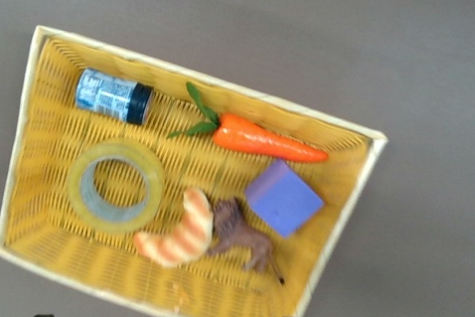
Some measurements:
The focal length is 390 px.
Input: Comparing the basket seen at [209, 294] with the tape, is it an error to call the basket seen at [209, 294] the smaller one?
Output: Yes
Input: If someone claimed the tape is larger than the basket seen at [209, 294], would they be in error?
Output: Yes
